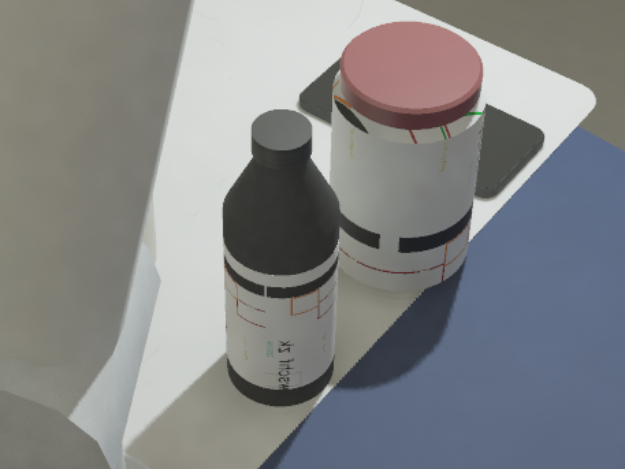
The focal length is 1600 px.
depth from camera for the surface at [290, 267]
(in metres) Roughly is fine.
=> 0.80 meters.
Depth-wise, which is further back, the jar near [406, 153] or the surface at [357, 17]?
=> The surface at [357, 17].
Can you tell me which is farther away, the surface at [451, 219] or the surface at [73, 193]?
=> The surface at [451, 219].
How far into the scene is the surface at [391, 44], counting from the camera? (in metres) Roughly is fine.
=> 0.87 meters.
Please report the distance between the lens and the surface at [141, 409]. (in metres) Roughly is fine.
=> 0.87 meters.
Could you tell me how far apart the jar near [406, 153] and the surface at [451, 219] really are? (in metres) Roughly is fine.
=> 0.07 meters.
